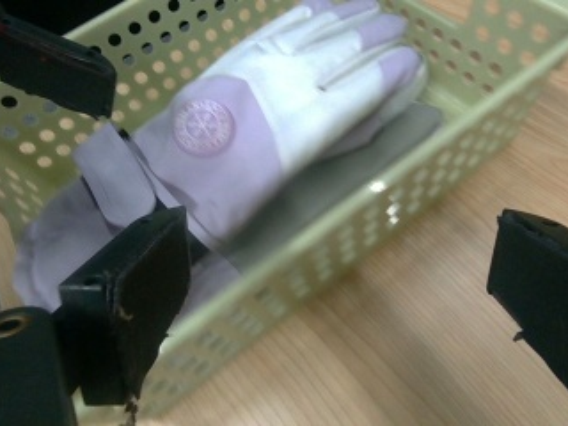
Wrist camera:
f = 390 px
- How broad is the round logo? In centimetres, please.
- 2.9 cm
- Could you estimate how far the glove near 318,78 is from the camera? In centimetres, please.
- 19.4 cm
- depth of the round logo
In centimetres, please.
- 19.1 cm
